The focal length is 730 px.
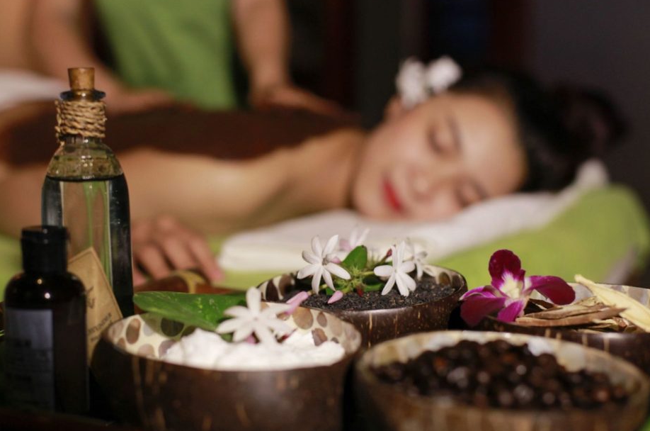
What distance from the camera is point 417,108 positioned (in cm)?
196

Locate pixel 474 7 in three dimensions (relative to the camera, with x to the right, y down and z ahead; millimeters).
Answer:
(763, -1059, 3721)

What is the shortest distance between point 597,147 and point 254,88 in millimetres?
1157

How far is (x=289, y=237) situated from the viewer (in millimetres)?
1536

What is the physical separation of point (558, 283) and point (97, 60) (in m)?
1.97

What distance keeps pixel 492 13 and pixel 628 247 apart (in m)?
1.84

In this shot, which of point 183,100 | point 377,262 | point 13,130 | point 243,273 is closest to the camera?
point 377,262

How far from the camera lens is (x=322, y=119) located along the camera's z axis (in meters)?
1.98

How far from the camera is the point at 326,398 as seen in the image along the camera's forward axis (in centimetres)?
53

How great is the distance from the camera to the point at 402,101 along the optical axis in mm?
2158

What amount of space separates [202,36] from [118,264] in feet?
6.45

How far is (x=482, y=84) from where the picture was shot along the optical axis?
206 cm

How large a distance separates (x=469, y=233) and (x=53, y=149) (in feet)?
2.97

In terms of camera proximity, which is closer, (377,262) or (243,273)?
(377,262)

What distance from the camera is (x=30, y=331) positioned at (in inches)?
21.2

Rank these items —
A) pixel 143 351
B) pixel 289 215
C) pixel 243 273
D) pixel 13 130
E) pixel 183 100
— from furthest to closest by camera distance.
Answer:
pixel 183 100 > pixel 289 215 > pixel 13 130 > pixel 243 273 > pixel 143 351

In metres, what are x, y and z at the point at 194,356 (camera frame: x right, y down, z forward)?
(-0.10, 0.11, 0.55)

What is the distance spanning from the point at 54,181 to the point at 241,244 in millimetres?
778

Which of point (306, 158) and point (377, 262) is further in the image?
point (306, 158)

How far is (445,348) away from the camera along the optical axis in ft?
1.73

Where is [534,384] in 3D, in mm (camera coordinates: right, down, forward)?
(137, 110, 476)

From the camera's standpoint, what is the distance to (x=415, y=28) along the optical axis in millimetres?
3771
